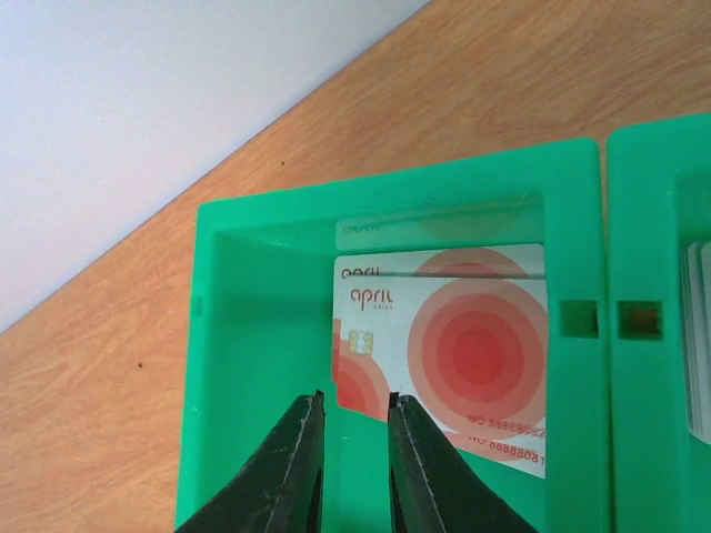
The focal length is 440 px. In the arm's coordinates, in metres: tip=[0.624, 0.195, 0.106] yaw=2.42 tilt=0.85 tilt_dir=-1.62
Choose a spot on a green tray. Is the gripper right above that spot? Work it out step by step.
Green tray: at (268, 249)
Going straight down, the gripper lands at: (469, 390)
Offset right in the picture: about -0.060 m
Offset up in the picture: about 0.050 m
Picture right, in the arm's axes = (cos(yaw), sin(yaw)) = (cos(2.42), sin(2.42)) = (-0.751, 0.661)
Picture up, in the arm's axes = (-sin(yaw), cos(yaw)) = (-0.661, -0.751)
Move = offset right * picture right + offset up * picture up = -0.060 * (-0.751, 0.661) + 0.050 * (-0.661, -0.751) = (0.012, -0.077) m
Goal = tip + move = (0.624, 0.195) + (0.012, -0.077) = (0.636, 0.118) m
Length of the move = sqrt(0.012^2 + (-0.077)^2) = 0.078 m
Lined up (within 0.02 m)? 0.078 >= 0.02, so no
